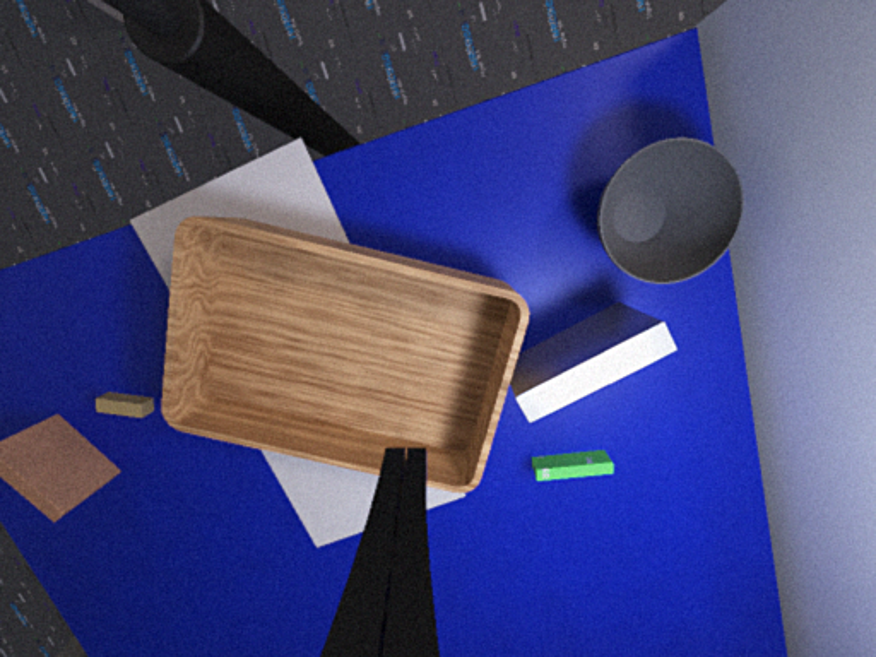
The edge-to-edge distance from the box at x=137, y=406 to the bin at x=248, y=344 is 8.1 centimetres.
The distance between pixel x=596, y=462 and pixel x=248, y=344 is 49.1 centimetres.
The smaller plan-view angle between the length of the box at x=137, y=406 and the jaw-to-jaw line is 8°.
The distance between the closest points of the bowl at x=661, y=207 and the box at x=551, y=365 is 3.4 centimetres.
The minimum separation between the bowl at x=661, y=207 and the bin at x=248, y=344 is 10.1 centimetres.
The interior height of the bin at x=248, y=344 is 8.2 centimetres.
